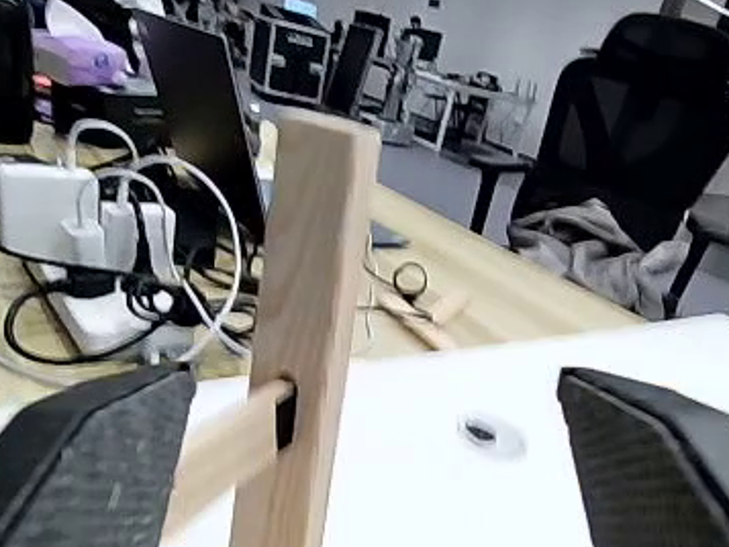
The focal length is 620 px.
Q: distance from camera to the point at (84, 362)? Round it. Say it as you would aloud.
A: forty-seven centimetres
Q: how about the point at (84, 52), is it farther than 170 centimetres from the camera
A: no
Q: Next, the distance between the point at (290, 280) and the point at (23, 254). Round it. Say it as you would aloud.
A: forty-one centimetres
